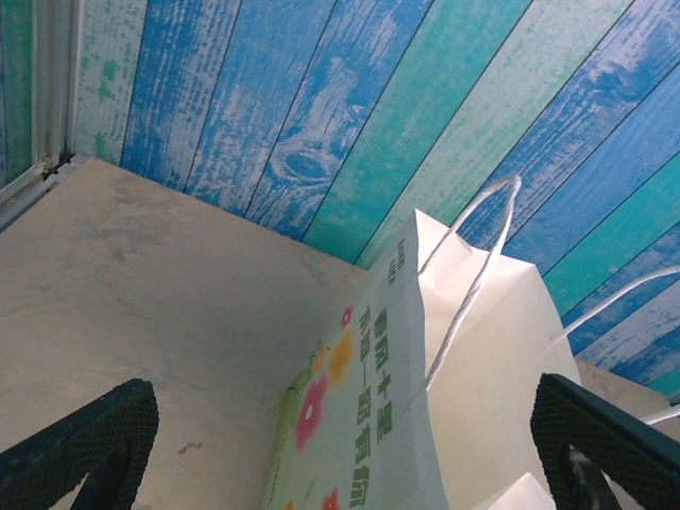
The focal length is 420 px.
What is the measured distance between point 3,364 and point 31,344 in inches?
0.99

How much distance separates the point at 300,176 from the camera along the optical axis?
0.59 metres

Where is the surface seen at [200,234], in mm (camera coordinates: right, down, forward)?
(-191, -29, 558)

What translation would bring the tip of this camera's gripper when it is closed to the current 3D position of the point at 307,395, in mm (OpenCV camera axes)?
(-31, 91, 272)

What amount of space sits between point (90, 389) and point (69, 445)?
36.1cm

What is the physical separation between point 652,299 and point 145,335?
77.7 centimetres

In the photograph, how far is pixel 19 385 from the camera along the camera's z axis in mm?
344

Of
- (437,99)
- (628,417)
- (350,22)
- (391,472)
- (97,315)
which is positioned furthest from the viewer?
(437,99)

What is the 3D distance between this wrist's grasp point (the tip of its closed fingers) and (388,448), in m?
0.12

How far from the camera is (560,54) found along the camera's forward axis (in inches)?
18.78

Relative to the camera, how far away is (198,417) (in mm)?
393

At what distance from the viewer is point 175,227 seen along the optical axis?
0.55 metres

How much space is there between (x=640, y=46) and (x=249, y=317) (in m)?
0.55

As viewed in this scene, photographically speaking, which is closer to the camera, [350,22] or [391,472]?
[391,472]

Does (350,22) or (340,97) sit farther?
(340,97)

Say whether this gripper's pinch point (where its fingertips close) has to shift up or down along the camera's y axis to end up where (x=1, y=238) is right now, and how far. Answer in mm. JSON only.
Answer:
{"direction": "up", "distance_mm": 51}

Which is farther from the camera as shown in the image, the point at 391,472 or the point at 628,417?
the point at 391,472

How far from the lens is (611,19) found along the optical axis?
1.484 ft

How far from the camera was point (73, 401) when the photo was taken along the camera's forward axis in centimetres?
35.4

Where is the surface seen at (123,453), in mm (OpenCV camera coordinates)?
(-44, 40, 83)

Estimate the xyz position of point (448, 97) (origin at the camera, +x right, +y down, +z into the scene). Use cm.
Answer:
(13.3, -19.7, 51.5)

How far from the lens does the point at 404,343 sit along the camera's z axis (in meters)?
0.23

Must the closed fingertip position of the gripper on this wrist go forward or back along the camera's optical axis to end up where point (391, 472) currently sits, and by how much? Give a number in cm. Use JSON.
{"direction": "forward", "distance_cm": 9.2}

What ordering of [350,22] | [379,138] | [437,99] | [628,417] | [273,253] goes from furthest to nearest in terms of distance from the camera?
1. [273,253]
2. [379,138]
3. [437,99]
4. [350,22]
5. [628,417]

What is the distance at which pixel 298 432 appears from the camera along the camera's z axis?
0.35m

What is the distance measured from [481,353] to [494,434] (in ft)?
0.21

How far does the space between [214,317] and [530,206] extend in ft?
1.52
